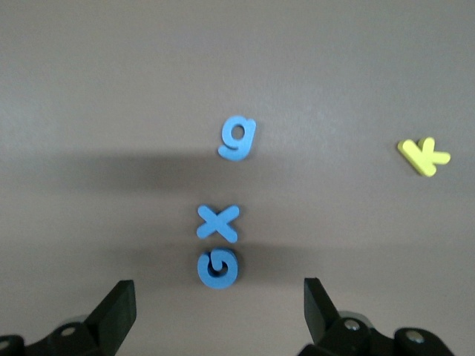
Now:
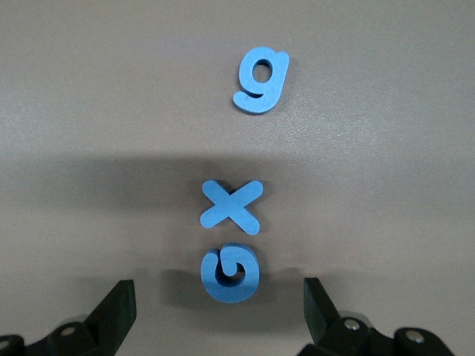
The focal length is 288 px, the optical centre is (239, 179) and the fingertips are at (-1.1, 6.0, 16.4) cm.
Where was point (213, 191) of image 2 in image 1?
[205, 213]
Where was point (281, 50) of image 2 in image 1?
[251, 118]
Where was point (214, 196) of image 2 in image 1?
[206, 217]
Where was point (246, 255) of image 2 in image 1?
[229, 256]
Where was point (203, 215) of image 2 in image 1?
[198, 229]
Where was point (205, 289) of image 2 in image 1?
[201, 279]
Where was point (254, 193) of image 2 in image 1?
[234, 214]
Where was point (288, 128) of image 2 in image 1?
[256, 170]
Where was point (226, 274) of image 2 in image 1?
[215, 269]
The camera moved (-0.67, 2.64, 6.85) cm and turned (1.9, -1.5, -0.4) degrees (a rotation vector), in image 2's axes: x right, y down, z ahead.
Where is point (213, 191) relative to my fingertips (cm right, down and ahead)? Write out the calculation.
In image 1: (205, 213)
Lens distortion: small
Corrected for the turn = (205, 213) rotated by (-1.9, 1.5, 0.4) degrees = (212, 222)
Shift in y = 222 - 191 = 31 px
Pixels from centre = 222 - 179 = 43 px
Depth = (focal length * move down - pixels from centre * move ahead) / shift = (288 * 2.64 - 43 * 6.85) / 31 = (760.32 - 294.55) / 31 = 465.77 / 31 = 15.0 cm
Right of the camera = (x - centre x) * depth / focal length = (213 - 239) * 15.0 / 288 = -1.4 cm
Down from the camera = (y - centre y) * depth / focal length = (191 - 179) * 15.0 / 288 = 0.6 cm
From the fingertips = (right, down, depth) - fingertips = (-1.4, 0.6, 15.0) - (-1.1, 6.0, 16.4) = (-0.3, -5.4, -1.4) cm
Between the fingers? no
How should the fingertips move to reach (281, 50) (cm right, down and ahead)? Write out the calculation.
In image 1: (251, 118)
Lens distortion: small
Corrected for the turn = (251, 118) rotated by (-1.9, 1.5, 0.4) degrees = (259, 128)
Shift in y = 128 - 50 = 78 px
Pixels from centre = 128 - 179 = -51 px
Depth = (focal length * move down - pixels from centre * move ahead) / shift = (288 * 2.64 - (-51) * 6.85) / 78 = (760.32 - (-349.35)) / 78 = 1109.67 / 78 = 14.2 cm
Right of the camera = (x - centre x) * depth / focal length = (281 - 239) * 14.2 / 288 = 2.1 cm
Down from the camera = (y - centre y) * depth / focal length = (50 - 179) * 14.2 / 288 = -6.4 cm
From the fingertips = (right, down, depth) - fingertips = (2.1, -6.4, 14.2) - (-1.1, 6.0, 16.4) = (3.2, -12.4, -2.2) cm
Between the fingers? no
